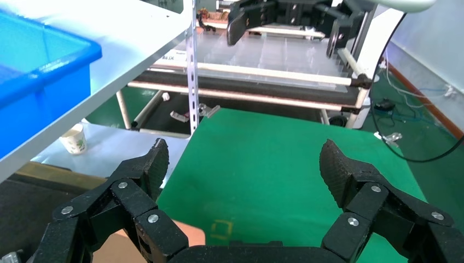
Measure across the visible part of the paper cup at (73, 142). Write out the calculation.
Real size ≈ 6.5 cm
Edge pixels: (66, 148), (83, 135)
Size in the image = √((83 − 66)² + (148 − 135)²) = 21 px
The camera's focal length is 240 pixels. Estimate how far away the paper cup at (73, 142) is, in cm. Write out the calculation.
Distance = focal length × real size ÷ size in the image = 240 × 6.5 ÷ 21 = 74.3 cm
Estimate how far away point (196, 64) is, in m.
0.642
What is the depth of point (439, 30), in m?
2.602
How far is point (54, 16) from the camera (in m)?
0.469
